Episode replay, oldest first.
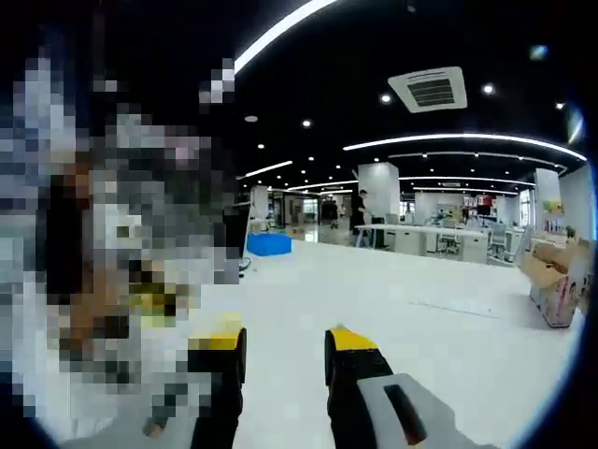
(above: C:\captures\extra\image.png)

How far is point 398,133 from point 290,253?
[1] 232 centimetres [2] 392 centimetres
2

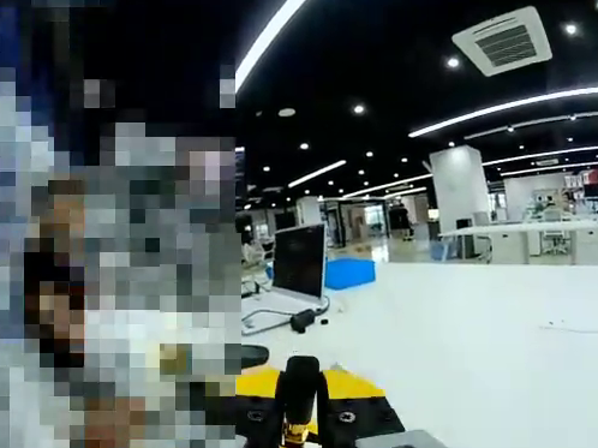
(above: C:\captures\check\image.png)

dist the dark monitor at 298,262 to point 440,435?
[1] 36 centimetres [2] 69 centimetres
2

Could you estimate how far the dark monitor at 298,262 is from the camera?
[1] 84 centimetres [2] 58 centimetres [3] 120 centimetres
1

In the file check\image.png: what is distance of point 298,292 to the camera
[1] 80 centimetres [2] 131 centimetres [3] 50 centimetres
1

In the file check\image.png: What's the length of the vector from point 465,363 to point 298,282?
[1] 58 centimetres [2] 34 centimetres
1

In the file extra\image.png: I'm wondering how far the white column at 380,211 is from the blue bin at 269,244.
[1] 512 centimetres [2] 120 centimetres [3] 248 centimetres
1

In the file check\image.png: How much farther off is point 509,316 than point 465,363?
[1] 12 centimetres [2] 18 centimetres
1

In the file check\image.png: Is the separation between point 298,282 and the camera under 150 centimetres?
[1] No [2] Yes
2

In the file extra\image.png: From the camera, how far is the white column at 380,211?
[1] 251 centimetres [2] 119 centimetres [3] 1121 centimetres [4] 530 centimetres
4

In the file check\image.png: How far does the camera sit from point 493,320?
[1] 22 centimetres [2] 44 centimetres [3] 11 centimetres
2

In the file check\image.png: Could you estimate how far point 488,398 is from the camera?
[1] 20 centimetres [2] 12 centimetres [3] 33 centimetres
1

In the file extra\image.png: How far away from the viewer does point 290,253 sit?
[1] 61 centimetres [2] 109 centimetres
2

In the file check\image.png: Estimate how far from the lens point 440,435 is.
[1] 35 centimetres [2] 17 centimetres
2

